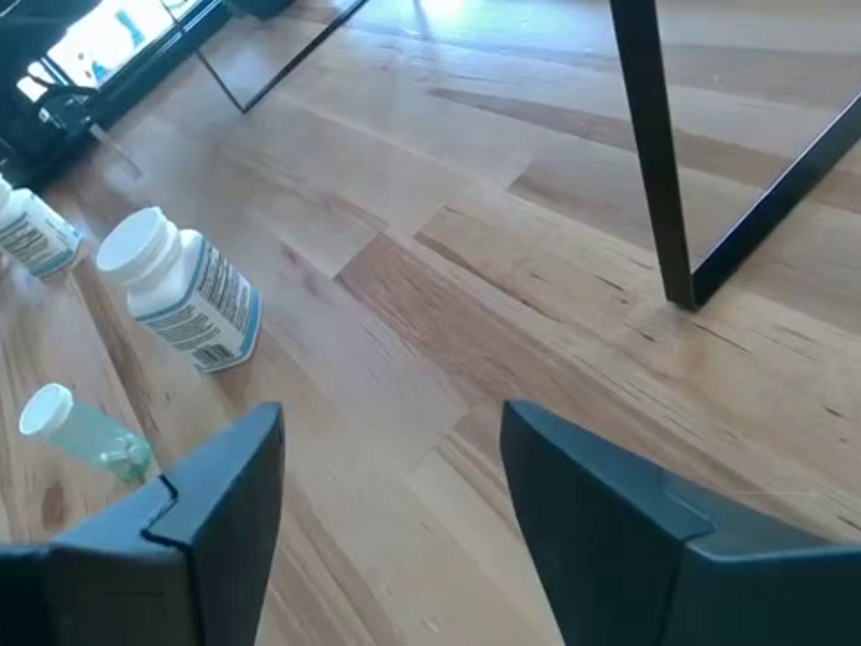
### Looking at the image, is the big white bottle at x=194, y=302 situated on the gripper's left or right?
Pretty sure it's left.

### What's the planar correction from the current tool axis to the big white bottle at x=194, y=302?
It's 0.085 metres left and 0.033 metres down.

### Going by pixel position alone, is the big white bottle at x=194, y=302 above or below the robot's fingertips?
The big white bottle at x=194, y=302 appears above the robot's fingertips in the frame.

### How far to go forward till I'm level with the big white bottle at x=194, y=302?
0.171 metres more.

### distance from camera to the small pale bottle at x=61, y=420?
Looks like 0.265 metres.

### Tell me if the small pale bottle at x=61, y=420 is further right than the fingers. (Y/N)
N

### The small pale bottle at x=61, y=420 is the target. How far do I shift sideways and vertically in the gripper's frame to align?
It's 0.142 metres left and 0.078 metres down.

